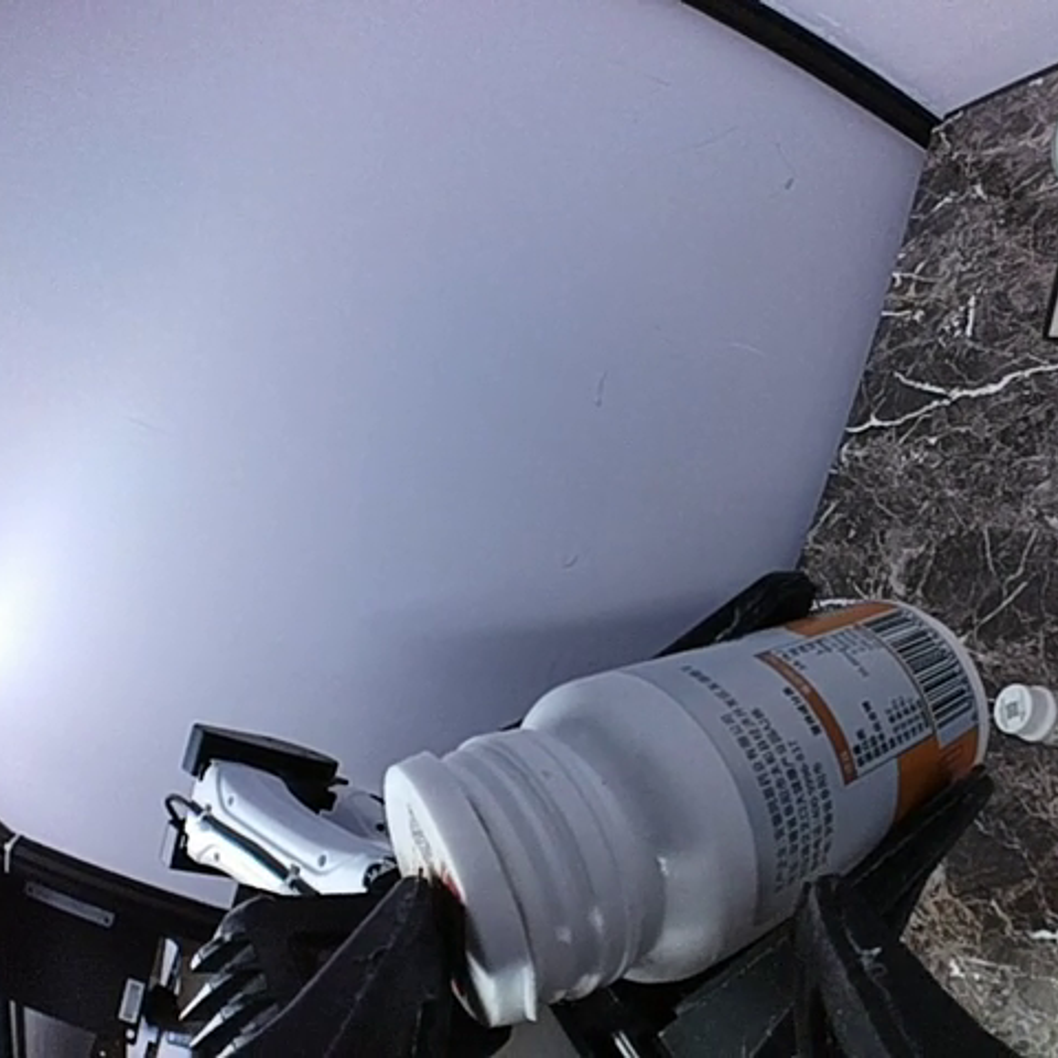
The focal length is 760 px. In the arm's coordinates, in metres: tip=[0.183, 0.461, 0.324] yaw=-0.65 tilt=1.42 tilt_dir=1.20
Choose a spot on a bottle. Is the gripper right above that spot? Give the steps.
Bottle: pixel (638, 832)
Spot straight below the gripper: (624, 913)
Gap right in the image ≈ 0.008 m
Gap up in the image ≈ 0.009 m
Image right, in the arm's axes = (cos(yaw), sin(yaw)) = (cos(-0.65), sin(-0.65)) = (0.796, -0.605)
Image up, in the arm's axes = (-sin(yaw), cos(yaw)) = (0.605, 0.796)
Move = gap right × image right + gap up × image up = 0.008 × (0.796, -0.605) + 0.009 × (0.605, 0.796) = (0.012, 0.002) m
Goal = tip + move = (0.183, 0.461) + (0.012, 0.002) = (0.195, 0.463) m
Length of the move = √(0.012² + 0.002²) = 0.012 m
Lined up (within 0.02 m)? 0.012 < 0.02, so yes
